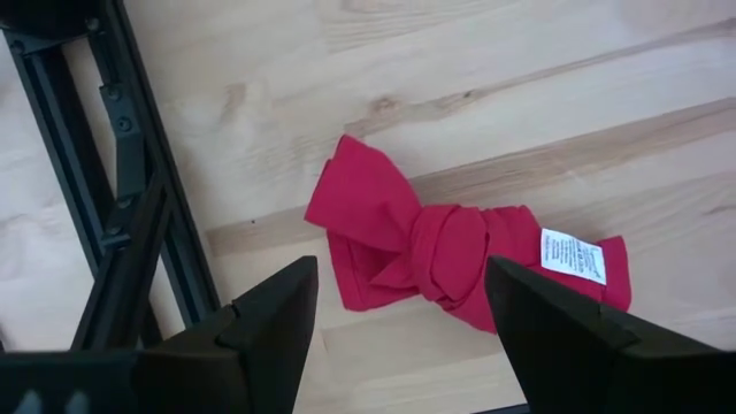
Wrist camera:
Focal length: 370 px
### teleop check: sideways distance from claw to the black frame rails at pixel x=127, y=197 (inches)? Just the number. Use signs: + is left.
+6.4

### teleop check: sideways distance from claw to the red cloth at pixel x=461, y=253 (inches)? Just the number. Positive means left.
-1.7

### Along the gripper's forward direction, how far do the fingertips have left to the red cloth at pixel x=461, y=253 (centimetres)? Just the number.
10.0

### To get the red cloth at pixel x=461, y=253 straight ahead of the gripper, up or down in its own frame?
down

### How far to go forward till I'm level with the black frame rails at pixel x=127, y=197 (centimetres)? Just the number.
12.1

